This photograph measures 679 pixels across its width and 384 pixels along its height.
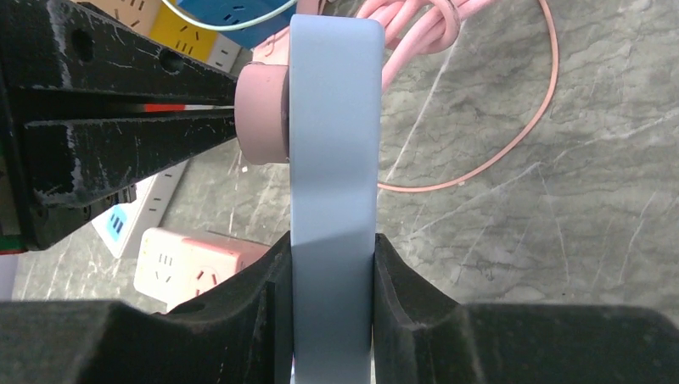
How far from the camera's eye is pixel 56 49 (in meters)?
0.086

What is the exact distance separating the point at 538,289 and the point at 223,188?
11.07 inches

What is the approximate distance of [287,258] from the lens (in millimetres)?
112

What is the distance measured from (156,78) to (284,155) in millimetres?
47

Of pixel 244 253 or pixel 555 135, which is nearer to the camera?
pixel 555 135

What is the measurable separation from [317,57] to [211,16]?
0.190 m

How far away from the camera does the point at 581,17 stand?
209 millimetres

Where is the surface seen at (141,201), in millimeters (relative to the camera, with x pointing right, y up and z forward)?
(-204, -10, 385)

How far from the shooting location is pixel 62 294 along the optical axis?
1.711 feet

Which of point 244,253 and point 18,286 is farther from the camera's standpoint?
point 18,286

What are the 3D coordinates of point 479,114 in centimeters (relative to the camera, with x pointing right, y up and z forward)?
(9.0, 5.0, 23.4)

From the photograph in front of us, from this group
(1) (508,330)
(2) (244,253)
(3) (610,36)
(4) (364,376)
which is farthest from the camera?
(2) (244,253)

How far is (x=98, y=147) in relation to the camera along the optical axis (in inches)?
3.89

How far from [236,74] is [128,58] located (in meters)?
0.279

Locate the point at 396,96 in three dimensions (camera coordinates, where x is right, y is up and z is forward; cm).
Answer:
(4.2, 7.0, 26.9)

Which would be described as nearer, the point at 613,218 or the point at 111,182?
the point at 111,182

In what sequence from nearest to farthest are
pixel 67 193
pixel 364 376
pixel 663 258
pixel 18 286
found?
pixel 67 193 → pixel 364 376 → pixel 663 258 → pixel 18 286

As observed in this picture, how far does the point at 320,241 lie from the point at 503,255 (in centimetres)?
14.7

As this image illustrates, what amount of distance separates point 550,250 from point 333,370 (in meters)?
0.147

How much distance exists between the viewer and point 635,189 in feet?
0.607

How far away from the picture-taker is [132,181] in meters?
0.112

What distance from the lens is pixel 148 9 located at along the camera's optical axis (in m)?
0.289

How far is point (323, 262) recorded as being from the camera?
0.117 m
